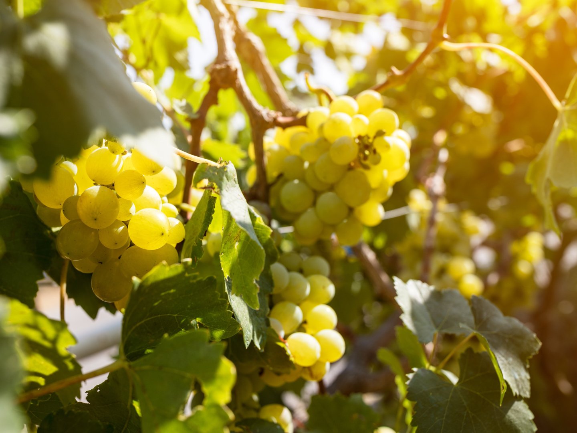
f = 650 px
Of the spot at pixel (x=42, y=135) and the green grape seen at (x=98, y=207), which has the smaller depth? spot at pixel (x=42, y=135)
What depth would a depth sensor at the camera report for the grape bunch seen at (x=112, y=213)? Answer in metres. Round it. Just the number. 0.28
Kindly provide the distance between the green leaf seen at (x=173, y=309) and the grape bunch seen at (x=112, y=213). Answer in metres. Round it. Just the number. 0.05
Work out how far the spot at pixel (x=12, y=93) is from the camera's viewpoint. Answer in metres. Round it. Just the number. 0.21
Order the spot at pixel (x=8, y=136) and the green leaf seen at (x=173, y=309) by distance to the camera: which is closest? spot at pixel (x=8, y=136)
What's the range from the camera to the pale green grape seen at (x=55, y=187)? Answer in metres. Round it. Just the number. 0.28
Not the pixel distance, the real one: how far is the spot at pixel (x=12, y=93) from the pale green grape seen at (x=55, y=187)? Answer in metres. Round it. Just the number. 0.08
